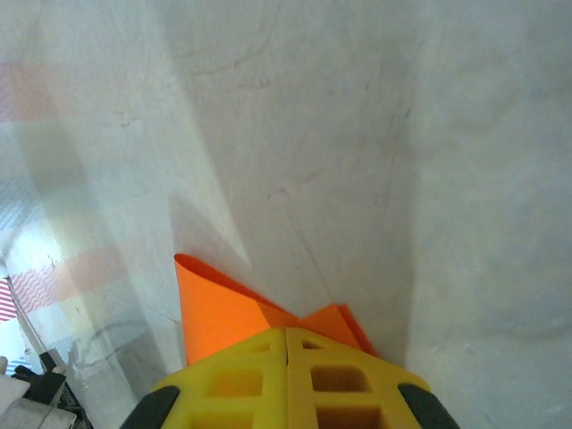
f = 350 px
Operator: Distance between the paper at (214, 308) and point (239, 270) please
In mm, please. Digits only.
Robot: 18
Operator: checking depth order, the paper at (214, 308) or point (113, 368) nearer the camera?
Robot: paper at (214, 308)
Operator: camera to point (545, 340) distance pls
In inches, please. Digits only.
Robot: 2.0
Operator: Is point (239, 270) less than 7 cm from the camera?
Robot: nope
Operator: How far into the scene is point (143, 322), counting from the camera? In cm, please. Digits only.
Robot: 17.3
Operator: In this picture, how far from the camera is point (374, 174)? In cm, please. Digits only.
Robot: 6.4
